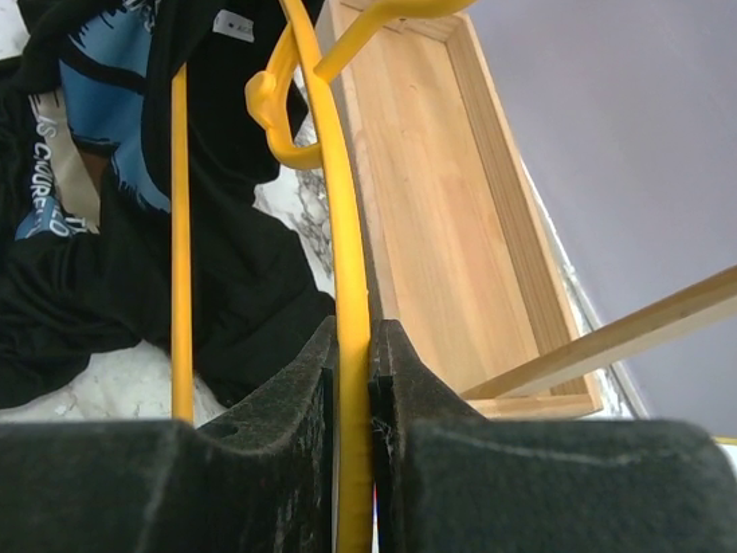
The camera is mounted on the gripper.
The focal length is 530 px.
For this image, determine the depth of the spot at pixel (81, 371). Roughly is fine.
0.36 meters
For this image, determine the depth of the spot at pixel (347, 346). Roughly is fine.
0.12 meters
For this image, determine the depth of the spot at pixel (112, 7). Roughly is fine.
0.31 meters
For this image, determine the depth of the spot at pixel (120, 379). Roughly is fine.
0.37 meters
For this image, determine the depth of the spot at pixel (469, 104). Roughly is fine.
0.71 meters
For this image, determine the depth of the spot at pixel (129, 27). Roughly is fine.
0.31 meters
